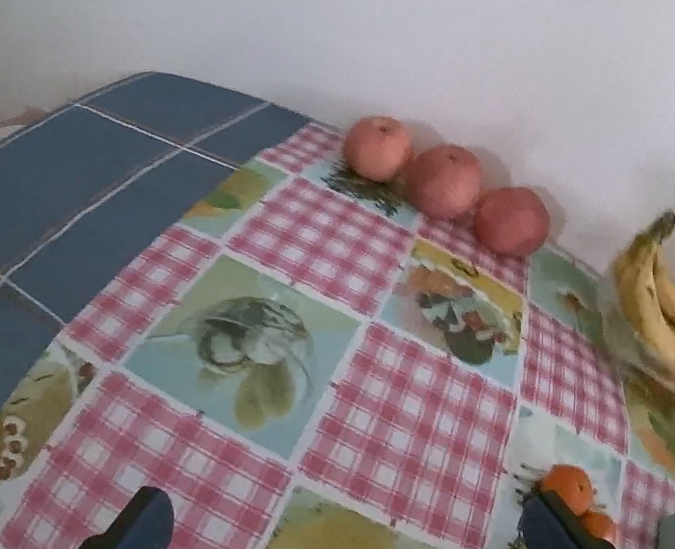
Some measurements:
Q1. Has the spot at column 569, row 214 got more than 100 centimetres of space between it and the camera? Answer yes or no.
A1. no

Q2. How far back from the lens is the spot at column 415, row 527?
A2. 19.8 centimetres

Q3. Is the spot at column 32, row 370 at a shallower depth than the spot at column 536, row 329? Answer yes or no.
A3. yes

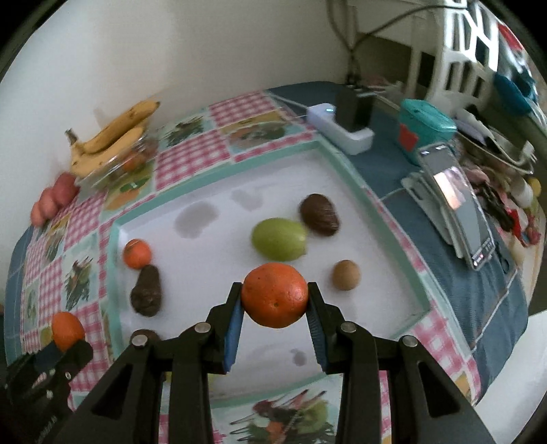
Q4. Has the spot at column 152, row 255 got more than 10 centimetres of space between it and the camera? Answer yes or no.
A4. yes

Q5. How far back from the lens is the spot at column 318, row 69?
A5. 40.5 centimetres

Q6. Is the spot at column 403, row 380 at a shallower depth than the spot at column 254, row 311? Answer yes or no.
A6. yes

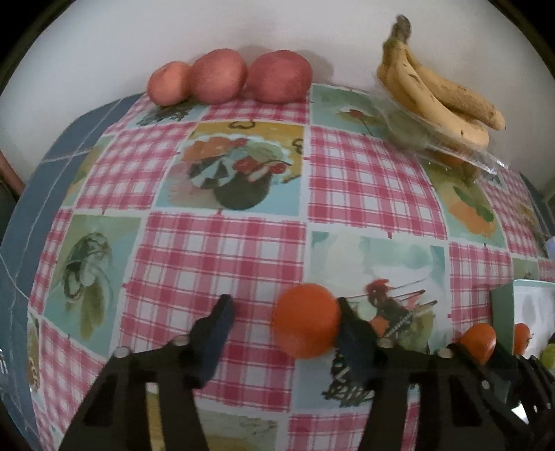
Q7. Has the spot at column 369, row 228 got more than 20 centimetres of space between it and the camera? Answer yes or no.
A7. no

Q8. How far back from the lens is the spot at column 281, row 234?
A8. 13.9 centimetres

